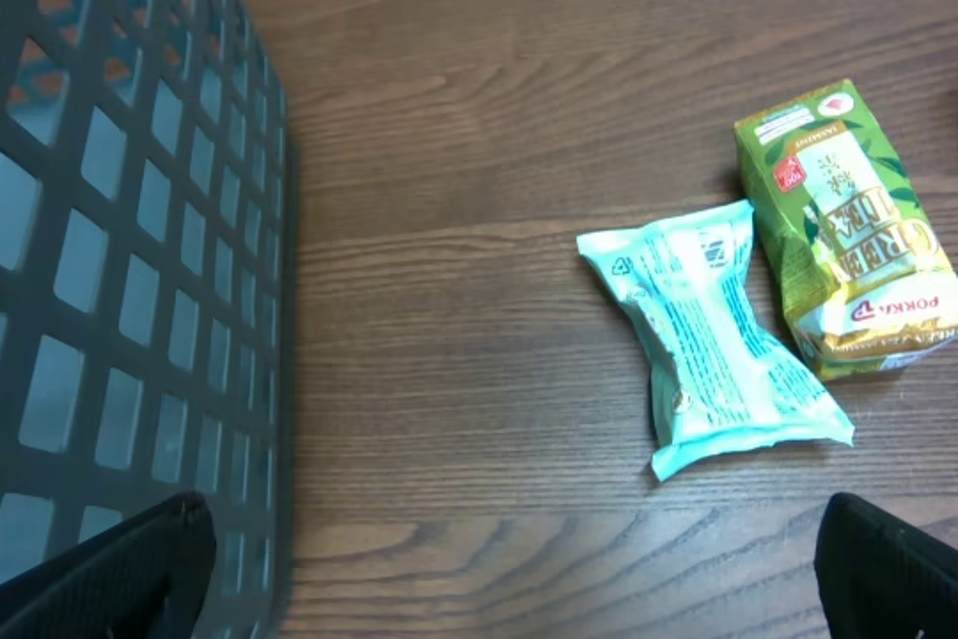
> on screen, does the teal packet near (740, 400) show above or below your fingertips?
above
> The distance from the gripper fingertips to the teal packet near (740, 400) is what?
17.3 centimeters
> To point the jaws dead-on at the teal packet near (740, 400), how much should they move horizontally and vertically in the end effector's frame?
right 9.8 centimeters, then down 6.2 centimeters
